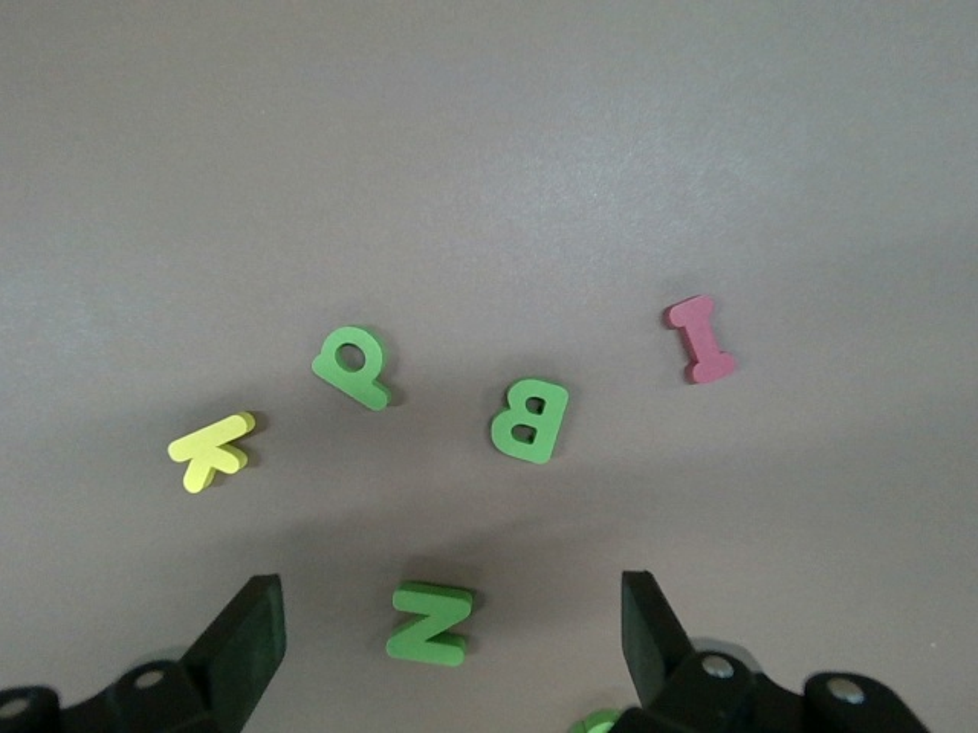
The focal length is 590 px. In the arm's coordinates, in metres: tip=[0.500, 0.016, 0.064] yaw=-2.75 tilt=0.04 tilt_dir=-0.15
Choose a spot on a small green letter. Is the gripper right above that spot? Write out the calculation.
Small green letter: pixel (538, 403)
Where the gripper would land: (469, 501)
Error right in the picture ≈ 0.027 m
Error up in the picture ≈ 0.040 m
Picture right, in the arm's axes = (cos(yaw), sin(yaw)) = (cos(-2.75), sin(-2.75)) = (-0.924, -0.382)
Picture up, in the arm's axes = (-sin(yaw), cos(yaw)) = (0.382, -0.924)
Move = error right × picture right + error up × picture up = 0.027 × (-0.924, -0.382) + 0.040 × (0.382, -0.924) = (-0.010, -0.047) m
Target = tip + move = (0.500, 0.016) + (-0.010, -0.047) = (0.490, -0.031) m
Distance to move = √((-0.010)² + (-0.047)²) = 0.048 m
Lined up (within 0.02 m)? 0.048 ≥ 0.02, so no
